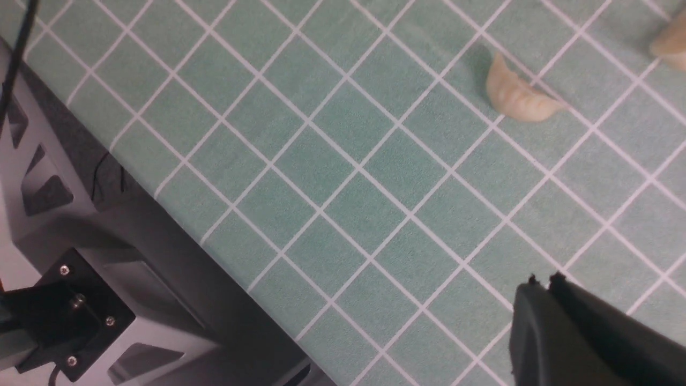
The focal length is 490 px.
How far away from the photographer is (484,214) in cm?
32.3

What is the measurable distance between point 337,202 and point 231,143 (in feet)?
0.29

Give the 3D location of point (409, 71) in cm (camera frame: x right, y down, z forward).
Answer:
(3.8, -8.9, 33.0)

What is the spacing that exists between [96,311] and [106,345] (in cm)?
2.6

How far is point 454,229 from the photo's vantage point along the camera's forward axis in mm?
326

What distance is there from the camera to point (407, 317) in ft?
1.08

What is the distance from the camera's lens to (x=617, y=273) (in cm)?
31.2

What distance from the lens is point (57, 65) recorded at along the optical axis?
36.6 centimetres

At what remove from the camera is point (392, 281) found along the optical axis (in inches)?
13.01

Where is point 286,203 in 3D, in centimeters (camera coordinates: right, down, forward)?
(-4.7, 0.1, 34.1)

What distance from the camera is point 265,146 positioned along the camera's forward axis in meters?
0.34

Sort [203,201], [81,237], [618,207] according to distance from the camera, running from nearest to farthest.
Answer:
[618,207] → [203,201] → [81,237]

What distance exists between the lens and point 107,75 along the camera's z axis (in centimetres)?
36.0

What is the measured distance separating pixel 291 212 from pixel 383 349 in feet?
0.37

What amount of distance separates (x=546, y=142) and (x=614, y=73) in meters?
0.06

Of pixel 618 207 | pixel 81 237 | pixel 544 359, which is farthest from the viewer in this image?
pixel 81 237

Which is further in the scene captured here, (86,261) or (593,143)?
(86,261)

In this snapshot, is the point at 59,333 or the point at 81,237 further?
the point at 81,237

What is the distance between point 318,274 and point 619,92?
231 mm

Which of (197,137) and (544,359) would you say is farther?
(197,137)

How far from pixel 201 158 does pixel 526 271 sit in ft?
0.78

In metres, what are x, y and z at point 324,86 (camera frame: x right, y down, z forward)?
(-0.020, -0.081, 0.337)

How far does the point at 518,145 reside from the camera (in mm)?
321
